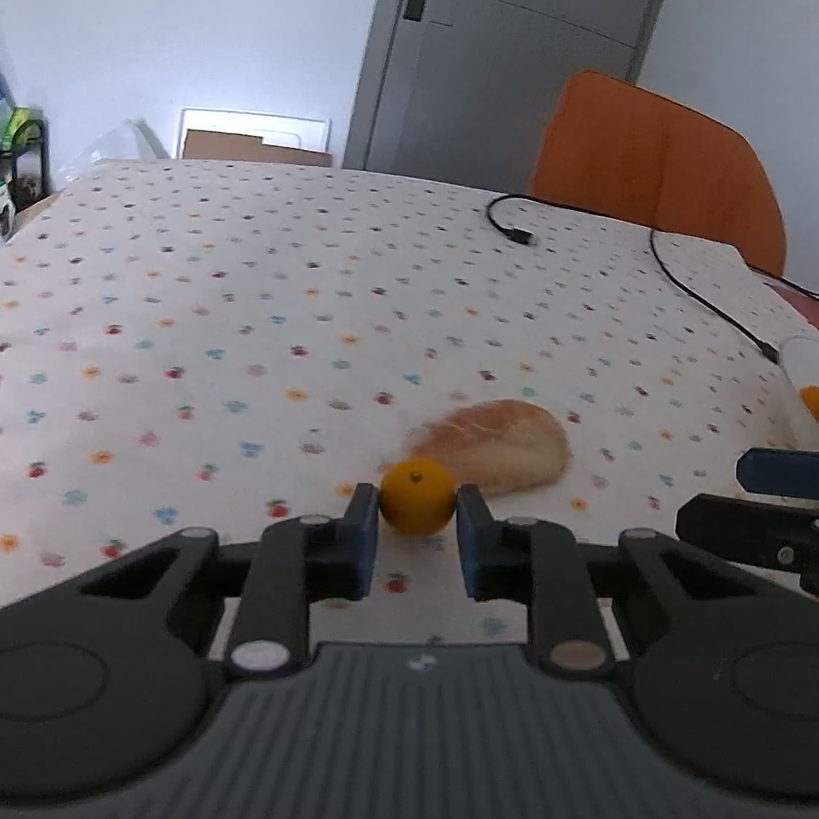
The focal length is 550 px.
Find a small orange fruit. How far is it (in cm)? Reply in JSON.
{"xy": [419, 488], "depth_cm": 15.2}
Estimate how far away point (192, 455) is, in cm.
17.7
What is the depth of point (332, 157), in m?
1.57
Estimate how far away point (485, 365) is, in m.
0.26
